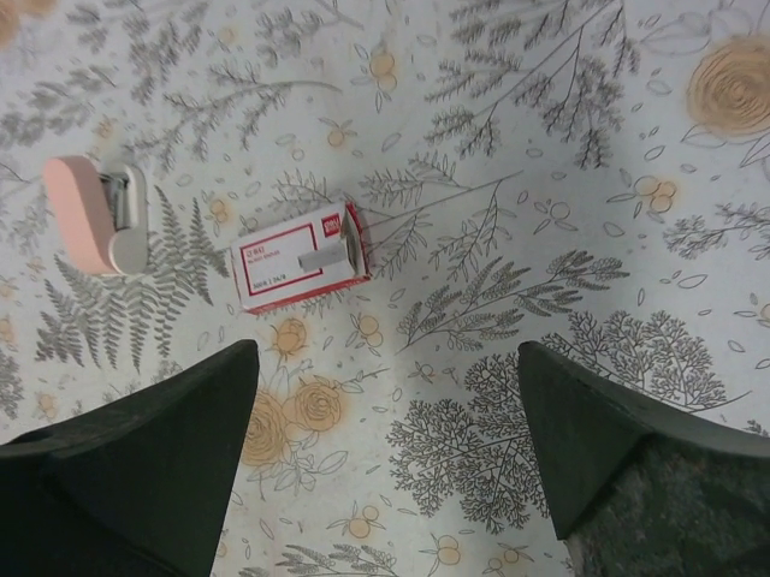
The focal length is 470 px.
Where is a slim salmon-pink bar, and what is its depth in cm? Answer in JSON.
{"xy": [70, 177], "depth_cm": 23.3}
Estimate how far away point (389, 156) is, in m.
0.233
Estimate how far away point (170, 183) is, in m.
0.269
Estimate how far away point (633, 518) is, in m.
0.076
